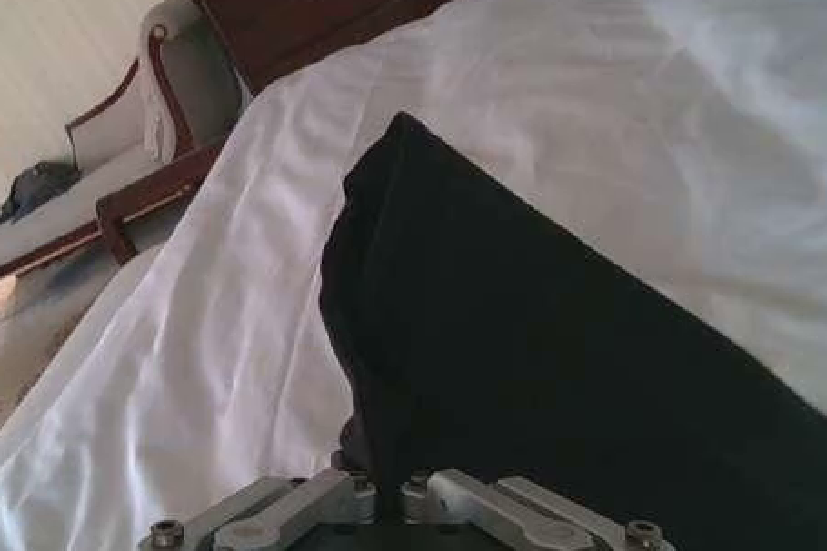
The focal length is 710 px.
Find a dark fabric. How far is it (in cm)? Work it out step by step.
Position in the image: (44, 182)
Edge pixels: (2, 207), (70, 165)
Span in pixels = sqrt((70 - 2)^2 + (207 - 165)^2) = 80 px
Actual span ≈ 43.7 cm
Depth = focal length * actual span / span in pixels = 710 * 43.7 / 80 = 387.8 cm
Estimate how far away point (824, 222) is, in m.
0.429
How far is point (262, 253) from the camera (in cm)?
80.9
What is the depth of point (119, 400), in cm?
67.8
